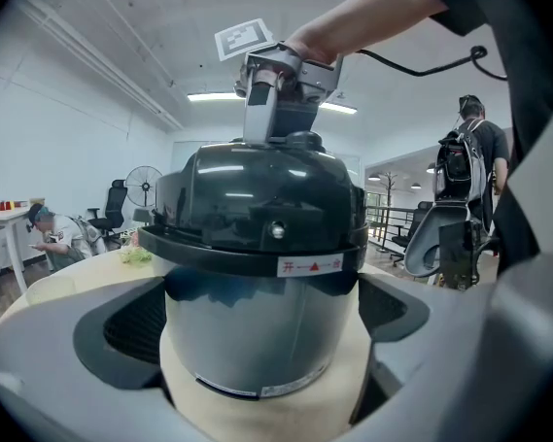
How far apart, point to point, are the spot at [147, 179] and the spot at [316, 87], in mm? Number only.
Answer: 3418
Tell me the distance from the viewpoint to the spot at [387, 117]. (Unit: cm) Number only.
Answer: 294.8
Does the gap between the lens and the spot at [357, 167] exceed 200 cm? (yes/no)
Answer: Yes.
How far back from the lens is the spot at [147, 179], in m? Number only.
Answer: 2.240
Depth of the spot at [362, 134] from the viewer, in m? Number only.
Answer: 3.797
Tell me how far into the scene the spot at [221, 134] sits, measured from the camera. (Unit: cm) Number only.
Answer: 341.8
